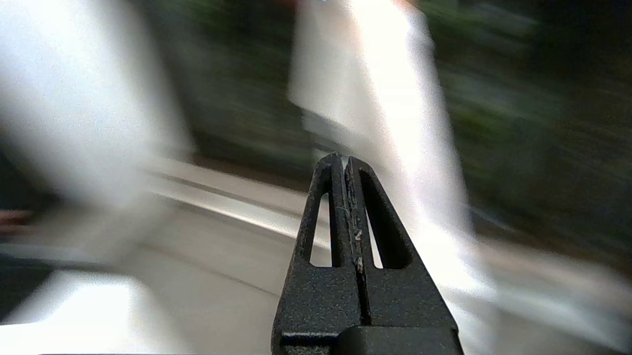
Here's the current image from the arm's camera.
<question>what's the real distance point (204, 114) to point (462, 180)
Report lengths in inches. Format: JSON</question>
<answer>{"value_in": 38.2}</answer>
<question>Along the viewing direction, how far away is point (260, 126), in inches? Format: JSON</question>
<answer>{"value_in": 49.8}</answer>
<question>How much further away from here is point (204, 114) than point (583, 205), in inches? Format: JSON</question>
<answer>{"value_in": 16.4}</answer>
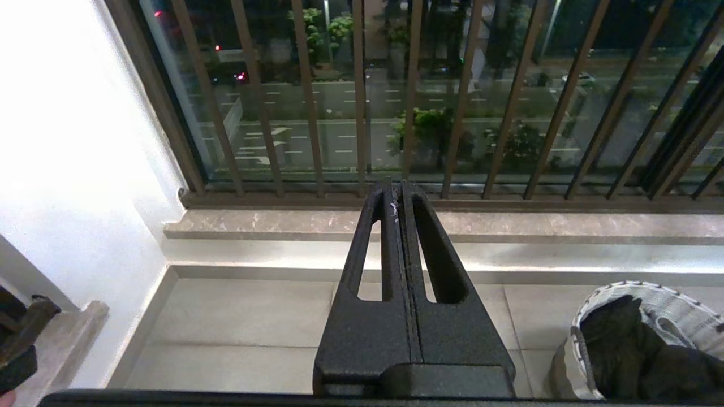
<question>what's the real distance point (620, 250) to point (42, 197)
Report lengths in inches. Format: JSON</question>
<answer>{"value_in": 60.3}</answer>
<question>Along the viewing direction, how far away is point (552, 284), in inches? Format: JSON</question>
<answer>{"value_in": 48.6}</answer>
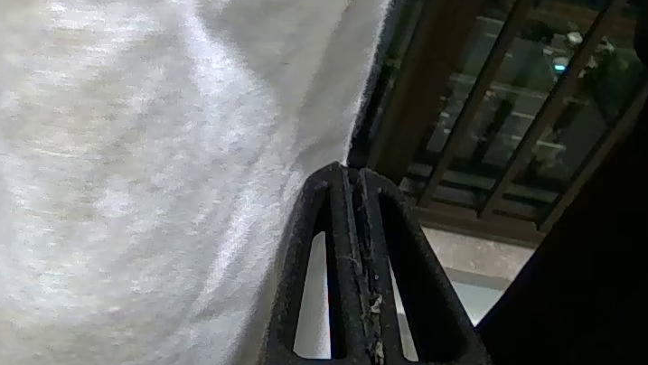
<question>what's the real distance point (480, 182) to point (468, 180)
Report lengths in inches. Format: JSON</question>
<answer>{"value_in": 0.9}</answer>
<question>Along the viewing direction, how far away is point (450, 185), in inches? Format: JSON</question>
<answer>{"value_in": 44.0}</answer>
